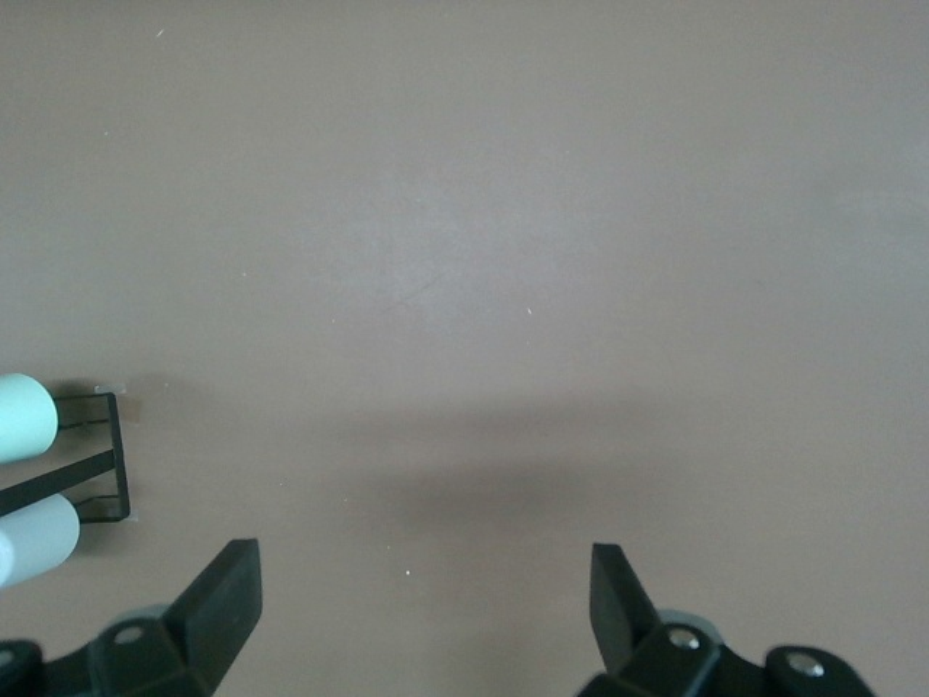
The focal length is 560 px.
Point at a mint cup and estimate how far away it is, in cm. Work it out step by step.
Location: (22, 414)
Opposite edges: (29, 376), (29, 458)
Size in pixels = 458 - 376 = 82 px
Physical size ≈ 6.9 cm
Depth = focal length · physical size / size in pixels = 560 · 6.9 / 82 = 47.1 cm
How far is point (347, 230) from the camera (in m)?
0.556
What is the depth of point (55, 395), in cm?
56.5
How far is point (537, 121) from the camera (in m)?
0.549
